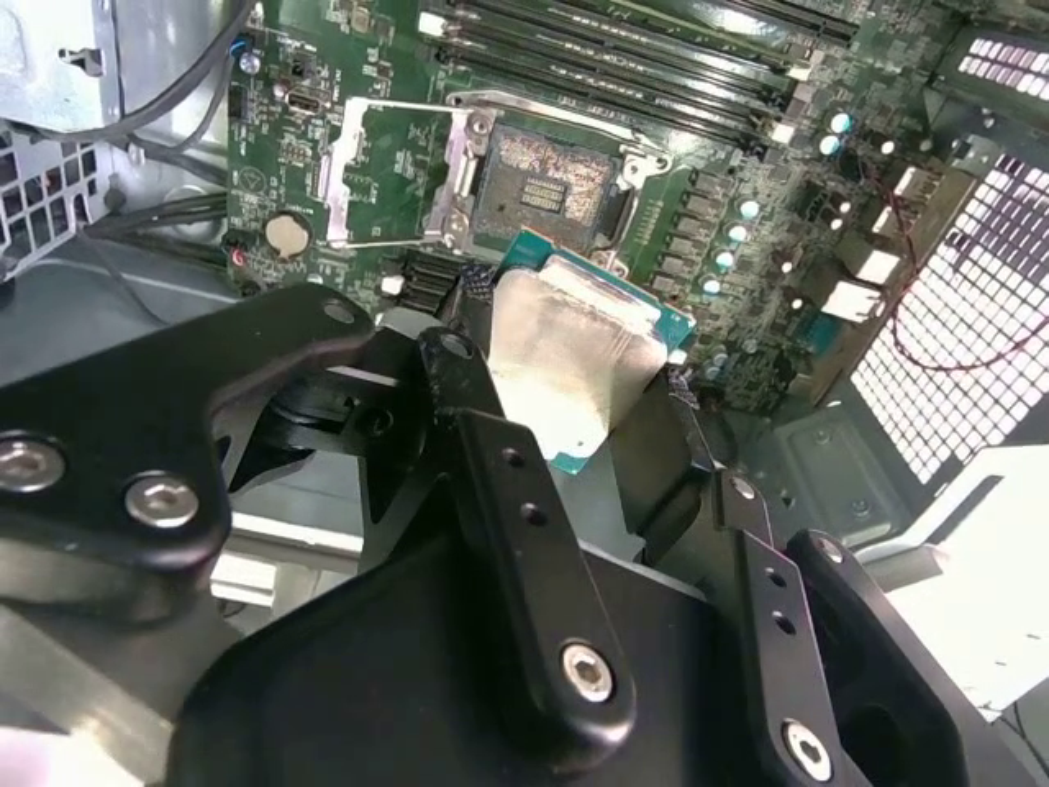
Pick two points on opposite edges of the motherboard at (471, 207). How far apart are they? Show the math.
Physical span ≈ 29.9 cm
Edge pixels: (230, 207), (869, 207)
Span in pixels = 869 - 230 = 639 px
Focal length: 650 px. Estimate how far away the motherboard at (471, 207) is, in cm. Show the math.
Depth = focal length * physical span / span in pixels = 650 * 29.9 / 639 = 30.4 cm
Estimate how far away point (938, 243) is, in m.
0.271
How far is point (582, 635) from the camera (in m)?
0.065
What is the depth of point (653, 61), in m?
0.266
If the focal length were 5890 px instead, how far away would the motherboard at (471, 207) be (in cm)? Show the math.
Depth = focal length * physical span / span in pixels = 5890 * 29.9 / 639 = 275.6 cm
